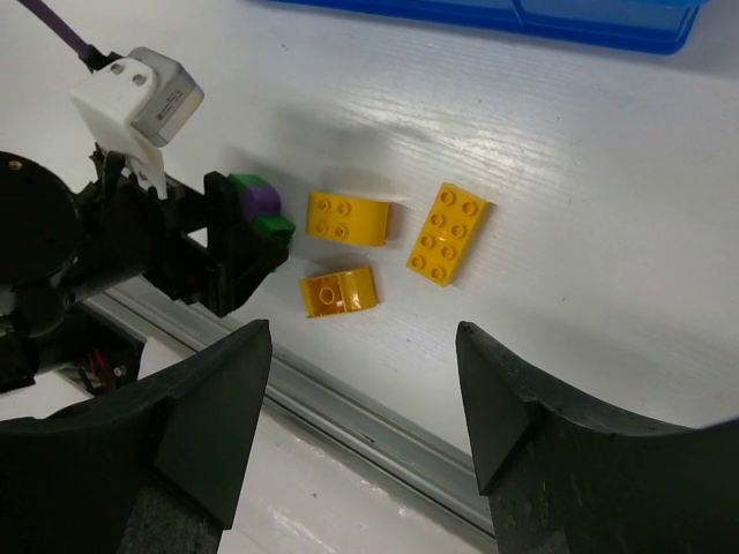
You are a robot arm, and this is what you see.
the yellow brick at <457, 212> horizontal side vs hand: Right.
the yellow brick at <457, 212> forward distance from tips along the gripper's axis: 14.0 cm.
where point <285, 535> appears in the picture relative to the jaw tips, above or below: Below.
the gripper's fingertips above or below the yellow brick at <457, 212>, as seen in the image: Below.
